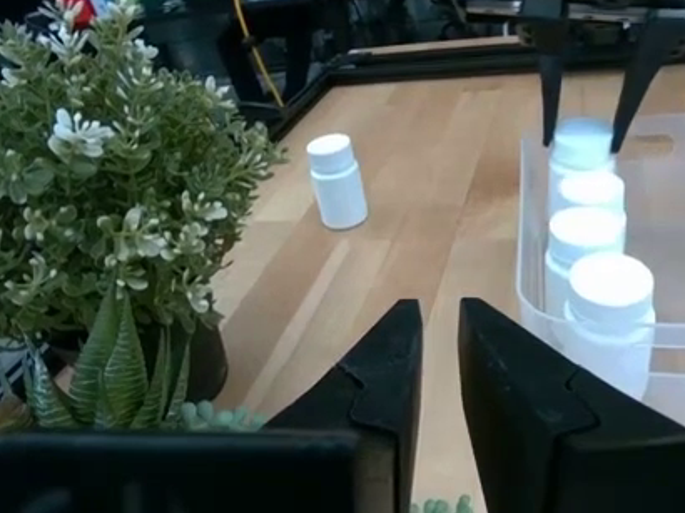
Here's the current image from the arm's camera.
### If someone wrongly assumed the bottle at <331, 159> and the plant at <60, 166> were equally far from the camera, would they overestimate or underestimate how big the bottle at <331, 159> is compared with the plant at <60, 166>?
Underestimate

### For someone facing the lens head-on, which arm, left or right, would have to reach across their body to touch the plant at <60, 166>?
Left

### After a 180-degree roll of the camera about its lens axis, is the plant at <60, 166> pictured to the left or right of the bottle at <331, 159>?
Right

